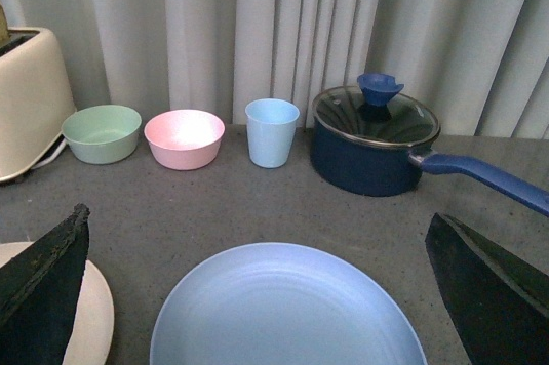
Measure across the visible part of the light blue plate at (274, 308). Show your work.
Real size: about 21.3 cm
Edges: (162, 308), (399, 308)
Size in the image = 399 - 162 = 237 px
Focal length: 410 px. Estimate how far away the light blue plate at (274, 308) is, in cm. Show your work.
Distance = focal length * real size / size in the image = 410 * 21.3 / 237 = 36.8 cm
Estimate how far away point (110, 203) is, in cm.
52.5
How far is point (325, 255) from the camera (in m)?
0.418
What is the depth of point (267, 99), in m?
0.615
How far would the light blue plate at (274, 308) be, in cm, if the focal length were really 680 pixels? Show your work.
Distance = focal length * real size / size in the image = 680 * 21.3 / 237 = 61.1 cm
